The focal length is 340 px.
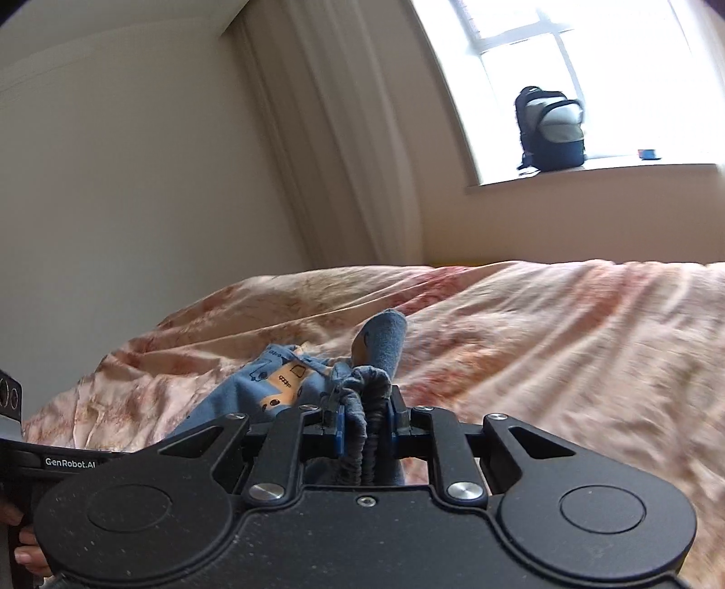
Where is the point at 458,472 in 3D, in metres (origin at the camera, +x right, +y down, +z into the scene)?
(0.019, 0.033, 0.063)

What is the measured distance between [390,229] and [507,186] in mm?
686

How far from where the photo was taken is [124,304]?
1.53 meters

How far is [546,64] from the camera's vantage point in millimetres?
1467

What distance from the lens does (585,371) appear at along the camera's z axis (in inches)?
9.95

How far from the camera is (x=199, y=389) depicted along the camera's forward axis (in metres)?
0.50

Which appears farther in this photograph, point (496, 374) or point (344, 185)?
point (344, 185)

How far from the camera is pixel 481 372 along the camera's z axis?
313 millimetres

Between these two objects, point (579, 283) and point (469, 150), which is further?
point (469, 150)

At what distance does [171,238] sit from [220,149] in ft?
2.28

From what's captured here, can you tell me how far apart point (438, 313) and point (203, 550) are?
410mm

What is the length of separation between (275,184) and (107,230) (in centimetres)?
120.7

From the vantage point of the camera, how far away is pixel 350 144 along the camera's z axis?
5.730ft

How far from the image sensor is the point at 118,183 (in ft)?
4.74

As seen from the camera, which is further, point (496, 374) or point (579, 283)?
point (579, 283)

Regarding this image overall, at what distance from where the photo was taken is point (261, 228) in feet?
7.07

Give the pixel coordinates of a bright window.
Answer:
(589,68)

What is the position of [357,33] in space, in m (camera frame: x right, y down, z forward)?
(-0.061, -1.473, 1.332)

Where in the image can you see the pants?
(281, 381)
